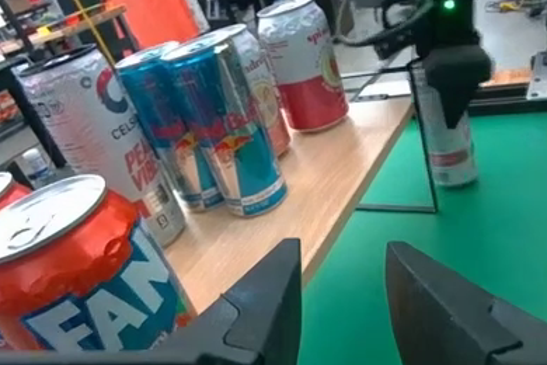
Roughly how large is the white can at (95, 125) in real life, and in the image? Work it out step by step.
Actual span: about 15.6 cm
Endpoints: (53, 57), (169, 243)
Span in the image = sqrt((169 - 53)^2 + (243 - 57)^2) = 219 px
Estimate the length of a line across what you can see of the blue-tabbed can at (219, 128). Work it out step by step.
Actual span: about 4.7 cm
Endpoints: (198, 137), (258, 114)
Span in the image = sqrt((258 - 198)^2 + (137 - 114)^2) = 64 px
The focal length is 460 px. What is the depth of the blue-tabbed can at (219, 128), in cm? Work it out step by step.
Depth = focal length * actual span / span in the image = 460 * 4.7 / 64 = 33.8 cm
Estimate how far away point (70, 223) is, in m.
0.158
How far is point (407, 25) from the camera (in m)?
0.444
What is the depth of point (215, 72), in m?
0.310
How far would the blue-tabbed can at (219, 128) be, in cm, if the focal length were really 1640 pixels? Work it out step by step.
Depth = focal length * actual span / span in the image = 1640 * 4.7 / 64 = 120.4 cm
